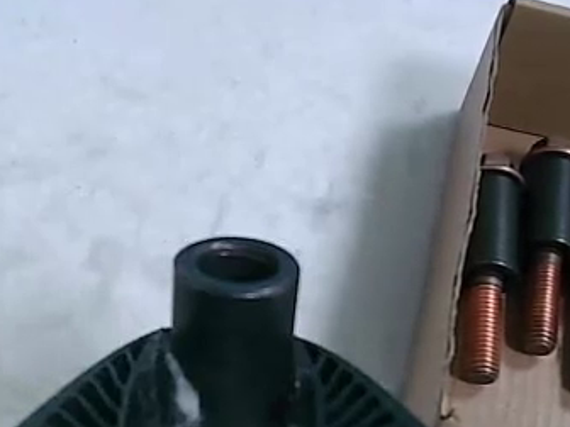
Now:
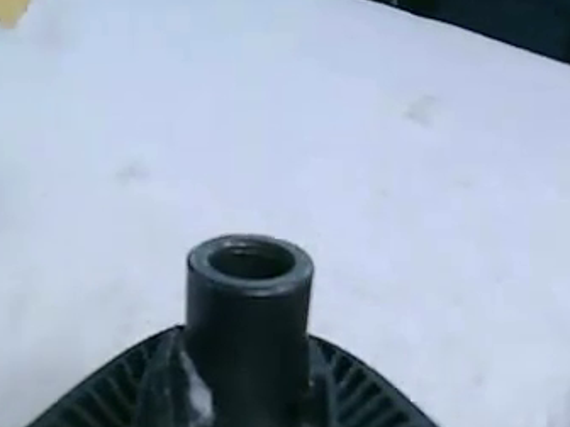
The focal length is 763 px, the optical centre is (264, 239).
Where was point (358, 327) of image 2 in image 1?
[134, 130]
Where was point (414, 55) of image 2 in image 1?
out of view
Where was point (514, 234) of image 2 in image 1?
[287, 5]
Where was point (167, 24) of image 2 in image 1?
out of view
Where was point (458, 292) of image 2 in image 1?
[234, 75]
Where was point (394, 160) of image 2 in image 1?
out of view
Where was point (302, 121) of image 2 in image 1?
out of view
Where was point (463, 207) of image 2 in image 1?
out of view
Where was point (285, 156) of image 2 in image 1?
out of view
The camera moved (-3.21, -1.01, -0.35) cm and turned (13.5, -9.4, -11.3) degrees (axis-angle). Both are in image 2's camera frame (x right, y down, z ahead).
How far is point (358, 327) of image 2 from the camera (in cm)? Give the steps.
In image 1: (134, 130)
Lens distortion: small
With the camera's turn undone = (134, 130) rotated by (-13.5, 9.4, 11.3) degrees = (266, 300)
Parallax in x = 266 − 358 = -92 px
Pixels from centre = 266 − 264 = 2 px
Depth = (focal length × move right − pixels from centre × move ahead) / parallax = (763 × (-3.21) − 2 × (-0.35)) / (-92) = (-2449.23 − (-0.7)) / (-92) = -2448.53 / (-92) = 26.6 cm
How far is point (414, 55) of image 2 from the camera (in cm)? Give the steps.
In image 1: out of view, so can't triangulate
Depth ≈ 41.9 cm
